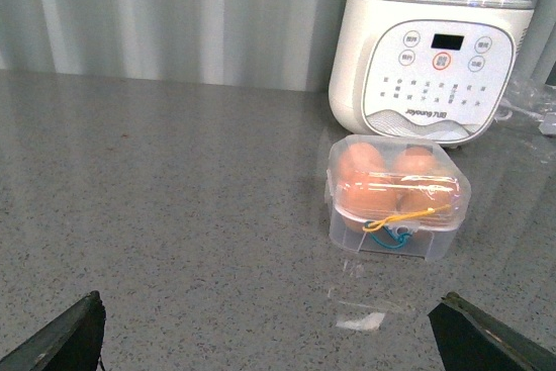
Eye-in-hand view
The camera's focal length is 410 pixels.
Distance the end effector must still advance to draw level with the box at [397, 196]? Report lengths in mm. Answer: 196 mm
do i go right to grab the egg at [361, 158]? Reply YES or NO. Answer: YES
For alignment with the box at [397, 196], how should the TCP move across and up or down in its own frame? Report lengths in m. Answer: right by 0.117 m, down by 0.066 m
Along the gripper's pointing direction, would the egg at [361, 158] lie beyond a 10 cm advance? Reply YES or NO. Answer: YES
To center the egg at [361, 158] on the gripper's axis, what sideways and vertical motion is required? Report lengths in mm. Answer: right by 100 mm, down by 53 mm
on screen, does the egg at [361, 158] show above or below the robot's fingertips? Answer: above
